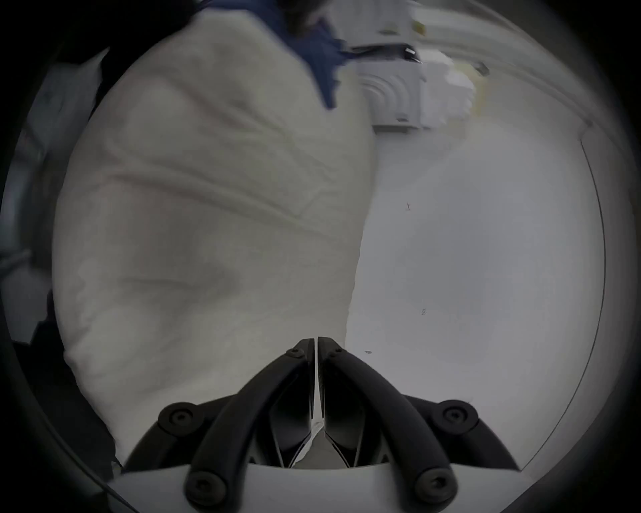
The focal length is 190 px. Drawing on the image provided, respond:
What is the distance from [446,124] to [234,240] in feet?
4.54

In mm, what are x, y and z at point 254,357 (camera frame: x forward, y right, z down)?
(401, -159, 243)

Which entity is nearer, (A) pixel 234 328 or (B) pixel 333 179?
(A) pixel 234 328

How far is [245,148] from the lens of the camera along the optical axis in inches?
8.47

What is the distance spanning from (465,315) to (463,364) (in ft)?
1.09

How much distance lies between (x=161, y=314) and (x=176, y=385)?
0.14 meters

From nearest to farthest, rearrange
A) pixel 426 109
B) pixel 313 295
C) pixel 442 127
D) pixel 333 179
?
1. pixel 333 179
2. pixel 313 295
3. pixel 426 109
4. pixel 442 127

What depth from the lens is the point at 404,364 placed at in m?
0.99

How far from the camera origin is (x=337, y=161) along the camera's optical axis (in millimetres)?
465

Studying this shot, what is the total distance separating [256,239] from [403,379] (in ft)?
4.05

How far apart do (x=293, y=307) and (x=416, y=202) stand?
0.97m

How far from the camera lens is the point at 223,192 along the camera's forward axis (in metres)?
0.21

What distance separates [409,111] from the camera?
2.836 feet

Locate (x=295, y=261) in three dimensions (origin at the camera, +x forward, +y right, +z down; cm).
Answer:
(44.8, -6.0, 1.1)

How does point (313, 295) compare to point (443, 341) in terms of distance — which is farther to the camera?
point (443, 341)

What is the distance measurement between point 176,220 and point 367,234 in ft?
3.47

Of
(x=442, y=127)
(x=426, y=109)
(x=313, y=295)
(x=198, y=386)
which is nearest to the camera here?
(x=198, y=386)

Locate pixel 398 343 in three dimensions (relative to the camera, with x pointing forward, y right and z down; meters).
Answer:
(1.016, 0.469, 0.526)

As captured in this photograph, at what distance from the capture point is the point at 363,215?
0.93 metres

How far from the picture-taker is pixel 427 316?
0.97 meters

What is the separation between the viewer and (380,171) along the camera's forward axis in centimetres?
101.6

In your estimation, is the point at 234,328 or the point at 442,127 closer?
the point at 234,328

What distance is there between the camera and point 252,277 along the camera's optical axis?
325mm
